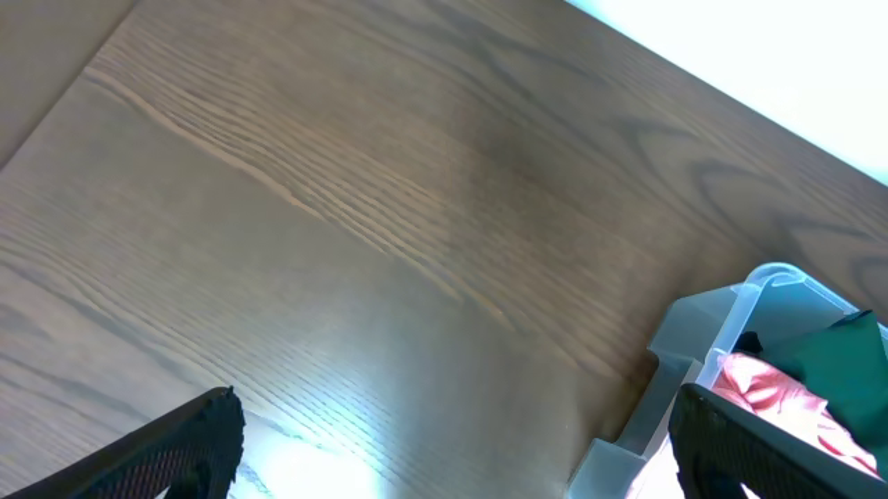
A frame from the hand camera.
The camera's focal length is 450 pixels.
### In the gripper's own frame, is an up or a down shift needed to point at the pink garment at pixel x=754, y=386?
down

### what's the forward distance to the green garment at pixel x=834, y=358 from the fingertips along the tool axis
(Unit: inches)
7.4 inches

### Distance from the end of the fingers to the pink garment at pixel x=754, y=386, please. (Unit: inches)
13.5 inches

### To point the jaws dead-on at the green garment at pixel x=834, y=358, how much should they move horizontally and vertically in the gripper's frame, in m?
0.287 metres right, then 0.143 metres down

